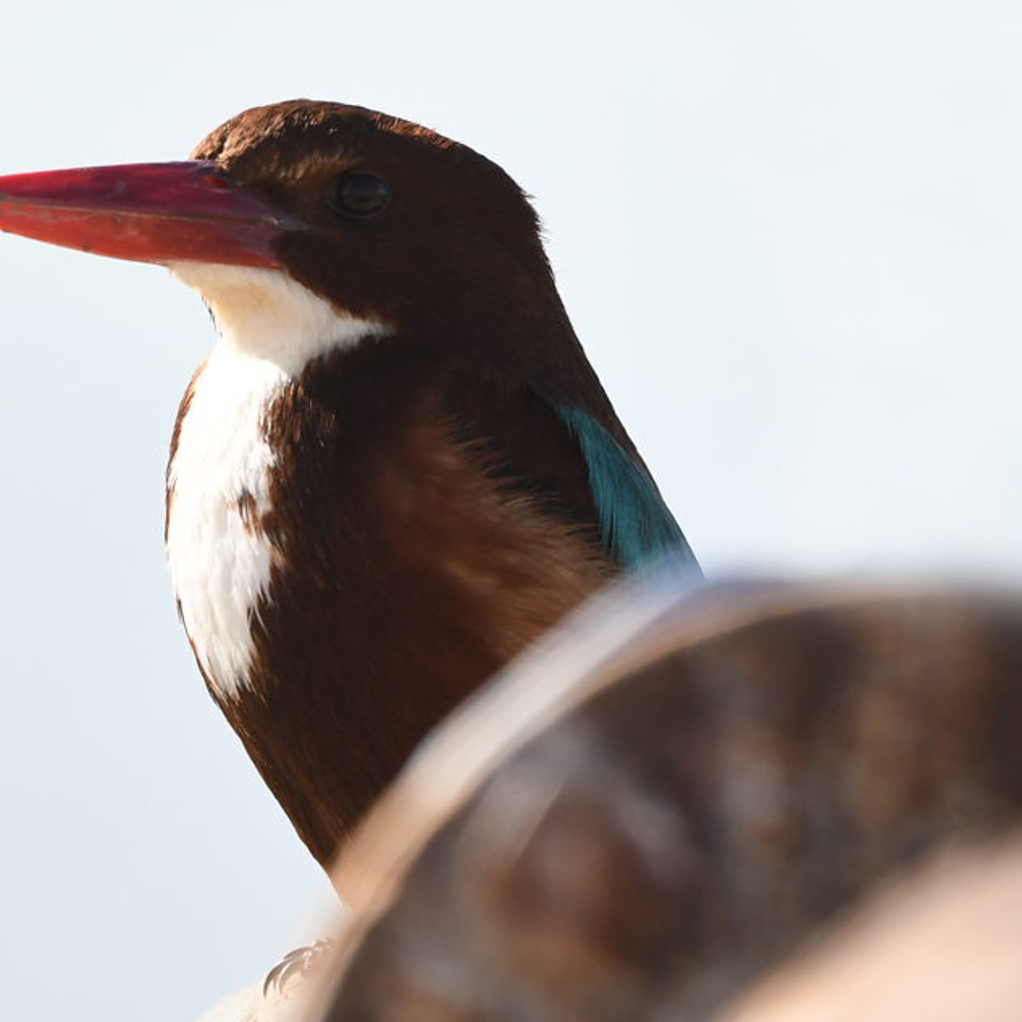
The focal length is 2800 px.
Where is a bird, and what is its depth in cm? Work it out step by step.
Location: (360, 431)
Opposite edges: (257, 107), (443, 717)
Size in pixels = √((443 − 257)² + (717 − 107)²) = 638 px
Actual size ≈ 10.4 cm
Depth = focal length × actual size ÷ size in pixels = 2800 × 10.4 ÷ 638 = 45.6 cm
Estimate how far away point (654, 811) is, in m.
0.221
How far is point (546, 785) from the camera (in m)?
0.220
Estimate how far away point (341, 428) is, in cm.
44.5
